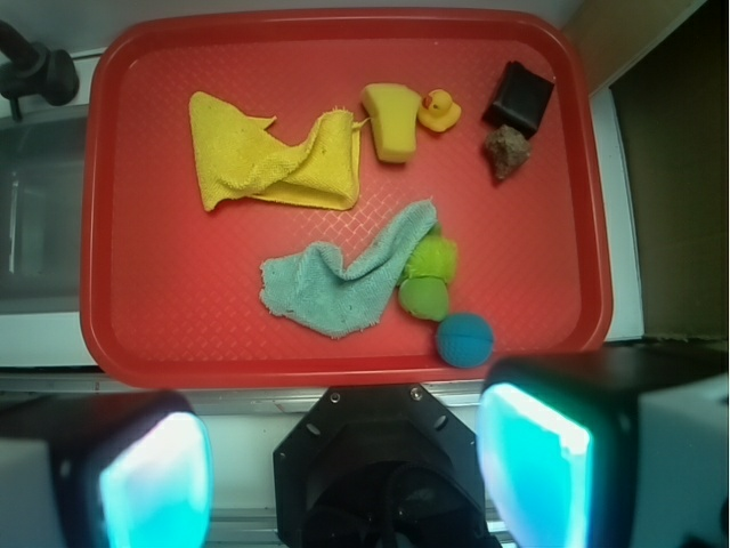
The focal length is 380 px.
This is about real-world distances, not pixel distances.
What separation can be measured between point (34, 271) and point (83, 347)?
7.5cm

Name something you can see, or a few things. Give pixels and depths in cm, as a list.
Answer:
- black block (520,98): 28.1 cm
- green sponge (391,119): 27.1 cm
- tiny rubber duck (439,110): 28.1 cm
- blue ball (465,340): 26.0 cm
- light blue cloth (338,281): 27.4 cm
- fuzzy green plush (428,283): 26.2 cm

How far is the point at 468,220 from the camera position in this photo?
11.66 inches

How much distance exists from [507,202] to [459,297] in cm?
8.7

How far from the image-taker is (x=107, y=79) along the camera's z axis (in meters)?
0.286

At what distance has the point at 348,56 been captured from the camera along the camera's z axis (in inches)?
12.04

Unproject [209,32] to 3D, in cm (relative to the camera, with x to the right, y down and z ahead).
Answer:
(-11.3, -20.4, 29.7)

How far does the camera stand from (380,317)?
0.279 meters

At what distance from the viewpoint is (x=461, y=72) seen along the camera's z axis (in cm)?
30.7

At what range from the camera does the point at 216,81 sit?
0.300m

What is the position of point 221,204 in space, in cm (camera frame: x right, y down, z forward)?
(-9.7, -5.8, 29.1)

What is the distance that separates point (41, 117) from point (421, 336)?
0.363 metres

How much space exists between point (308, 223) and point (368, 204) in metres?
0.049

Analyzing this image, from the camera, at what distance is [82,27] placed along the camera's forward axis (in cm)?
28.5

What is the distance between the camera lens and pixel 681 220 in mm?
261
